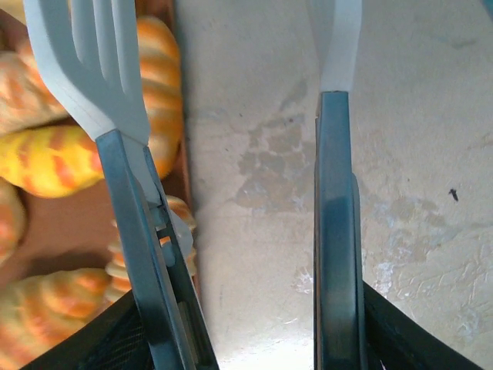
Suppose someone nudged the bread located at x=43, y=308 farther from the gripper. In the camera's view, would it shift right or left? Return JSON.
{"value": "left"}
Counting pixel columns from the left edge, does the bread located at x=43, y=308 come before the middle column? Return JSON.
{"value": "yes"}
